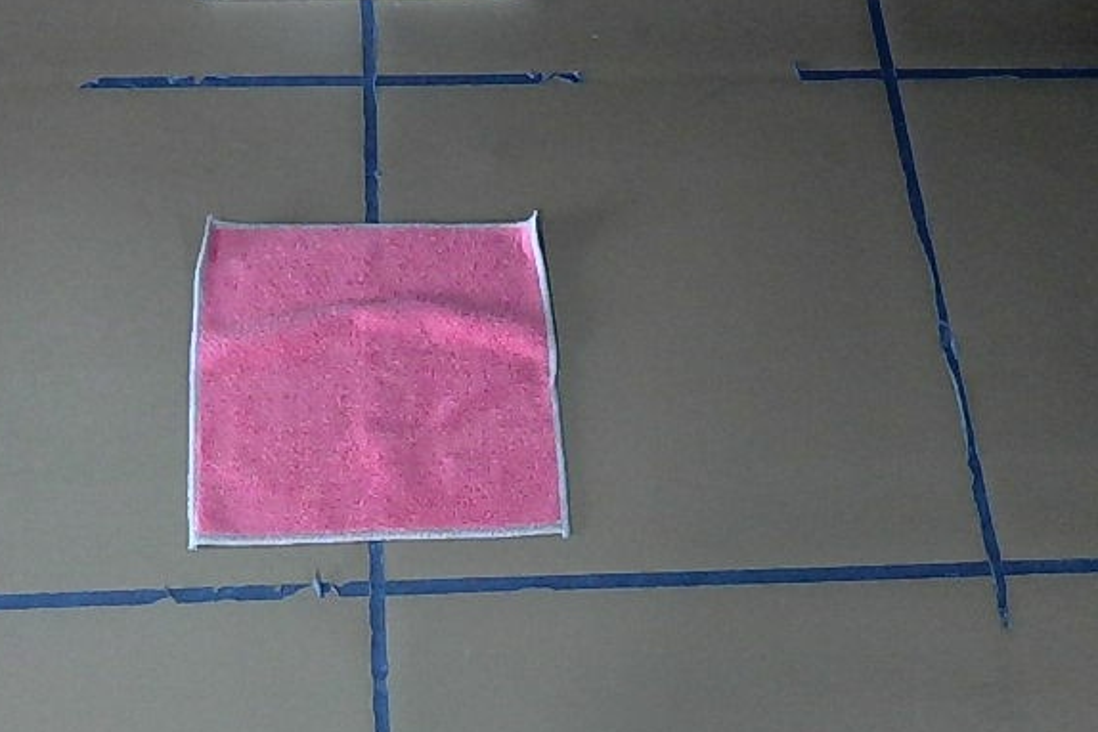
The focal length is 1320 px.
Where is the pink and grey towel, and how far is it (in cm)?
(351, 381), 88.8 cm
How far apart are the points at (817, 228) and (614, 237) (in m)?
0.149
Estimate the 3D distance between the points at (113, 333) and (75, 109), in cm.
19.1
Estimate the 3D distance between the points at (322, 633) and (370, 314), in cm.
22.3
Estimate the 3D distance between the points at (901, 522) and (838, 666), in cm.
11.2
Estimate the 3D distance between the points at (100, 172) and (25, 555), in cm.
29.1
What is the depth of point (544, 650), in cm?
82.3
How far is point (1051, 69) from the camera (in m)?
1.027
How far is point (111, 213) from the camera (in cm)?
93.7
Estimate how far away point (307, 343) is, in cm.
89.7
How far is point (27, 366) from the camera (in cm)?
88.8
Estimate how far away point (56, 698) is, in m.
0.801
